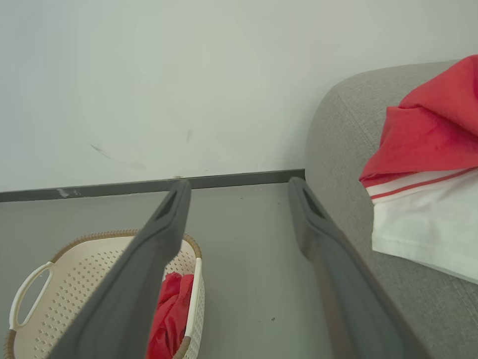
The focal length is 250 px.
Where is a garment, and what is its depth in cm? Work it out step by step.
Position in the image: (452, 178)
Opposite edges: (452, 66), (452, 274)
Span in pixels = 274 - 66 = 208 px
Actual span: about 16.3 cm
Depth = focal length * actual span / span in pixels = 250 * 16.3 / 208 = 19.6 cm
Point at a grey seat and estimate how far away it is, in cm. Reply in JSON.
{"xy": [472, 323], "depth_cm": 15.8}
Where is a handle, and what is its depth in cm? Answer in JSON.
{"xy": [14, 325], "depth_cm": 35.1}
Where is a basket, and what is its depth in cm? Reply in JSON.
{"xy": [78, 267], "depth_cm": 48.1}
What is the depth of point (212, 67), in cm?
49.1
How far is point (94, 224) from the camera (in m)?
0.70
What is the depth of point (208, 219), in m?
0.66
